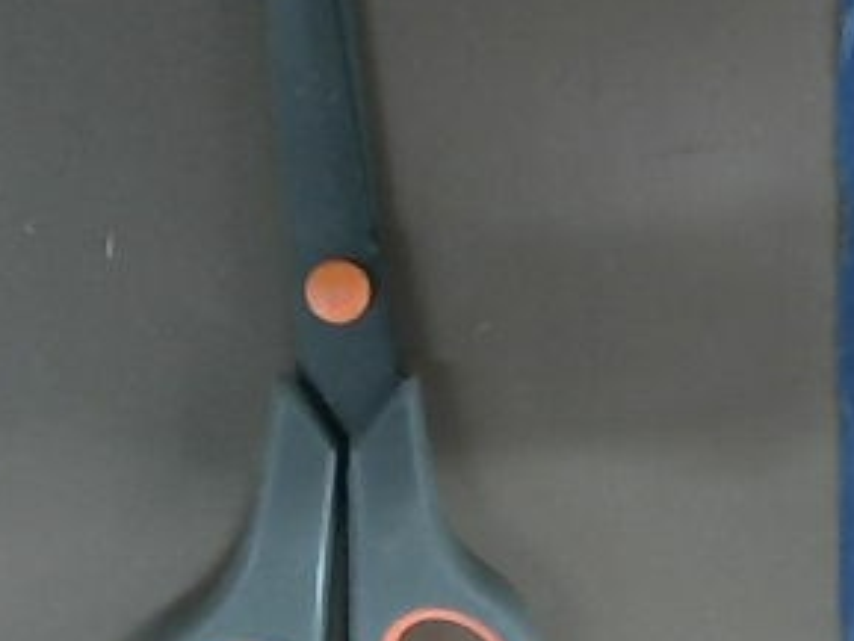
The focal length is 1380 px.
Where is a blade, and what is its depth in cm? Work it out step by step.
Pixel: (350, 358)
Endpoints: (277, 90), (362, 80)
Size in pixels = √((362 − 277)² + (90 − 80)²) = 86 px
True size ≈ 1.3 cm
Depth = focal length × true size / size in pixels = 1380 × 1.3 / 86 = 20.9 cm
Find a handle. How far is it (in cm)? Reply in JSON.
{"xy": [415, 577], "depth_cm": 23.0}
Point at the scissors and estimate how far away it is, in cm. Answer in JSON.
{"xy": [350, 518], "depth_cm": 22.9}
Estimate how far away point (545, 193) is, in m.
0.23
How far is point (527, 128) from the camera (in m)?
0.22
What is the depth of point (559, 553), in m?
0.25
